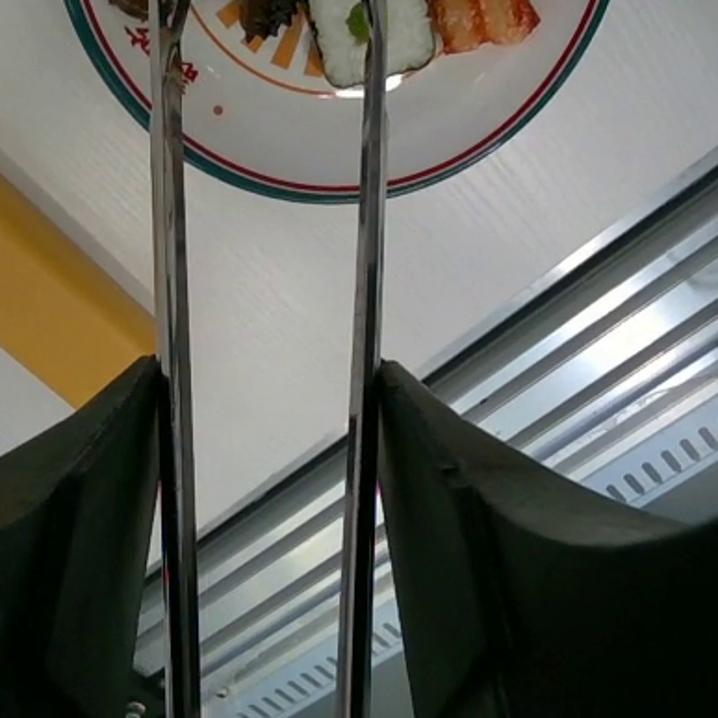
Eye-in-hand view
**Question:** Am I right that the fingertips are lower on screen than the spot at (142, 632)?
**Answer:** no

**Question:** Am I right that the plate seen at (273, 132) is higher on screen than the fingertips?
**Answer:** yes

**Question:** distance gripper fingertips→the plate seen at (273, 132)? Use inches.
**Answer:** 6 inches

